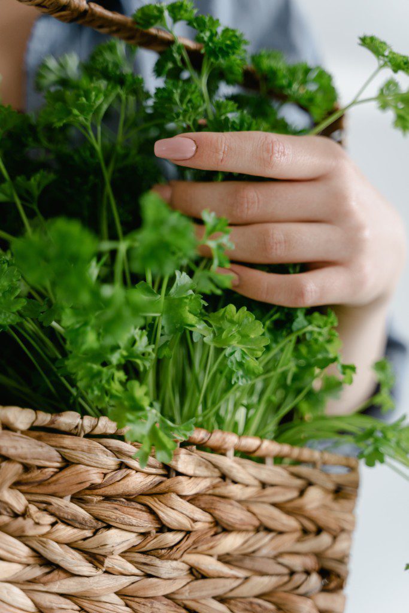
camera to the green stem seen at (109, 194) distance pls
The depth is 31.6 cm.
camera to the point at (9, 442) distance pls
The depth is 26.1 cm.
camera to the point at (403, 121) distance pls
The depth is 33.6 cm.
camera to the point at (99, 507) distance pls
The depth is 27.2 cm.
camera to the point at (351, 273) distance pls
The depth is 34.5 cm.
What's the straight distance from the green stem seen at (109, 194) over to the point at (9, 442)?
Just about 10.5 cm.
